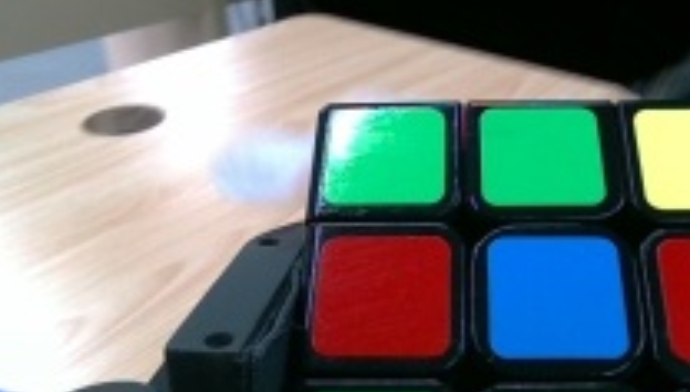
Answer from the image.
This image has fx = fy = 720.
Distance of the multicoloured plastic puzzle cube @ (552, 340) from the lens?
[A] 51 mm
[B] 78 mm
[B] 78 mm
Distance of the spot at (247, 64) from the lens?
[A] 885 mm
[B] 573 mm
[B] 573 mm
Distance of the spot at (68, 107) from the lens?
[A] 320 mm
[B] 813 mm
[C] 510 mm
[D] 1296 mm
[C] 510 mm
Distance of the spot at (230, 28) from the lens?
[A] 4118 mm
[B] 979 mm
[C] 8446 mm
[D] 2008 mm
[D] 2008 mm
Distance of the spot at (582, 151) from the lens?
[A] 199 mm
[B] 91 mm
[B] 91 mm
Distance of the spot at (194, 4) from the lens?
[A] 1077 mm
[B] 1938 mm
[B] 1938 mm
